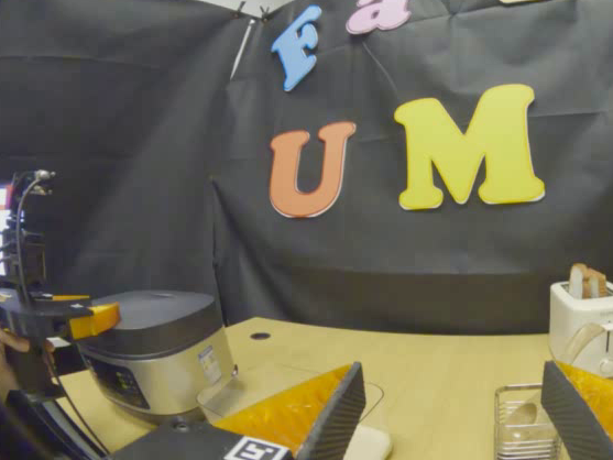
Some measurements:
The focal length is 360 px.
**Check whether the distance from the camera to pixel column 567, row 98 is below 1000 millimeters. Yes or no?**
yes

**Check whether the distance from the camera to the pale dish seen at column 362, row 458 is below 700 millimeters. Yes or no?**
yes

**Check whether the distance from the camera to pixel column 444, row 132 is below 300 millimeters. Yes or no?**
no

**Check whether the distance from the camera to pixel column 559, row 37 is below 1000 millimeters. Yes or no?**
yes

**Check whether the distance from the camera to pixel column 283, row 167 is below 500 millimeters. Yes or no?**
no

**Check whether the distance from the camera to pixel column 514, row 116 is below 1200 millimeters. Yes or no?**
yes

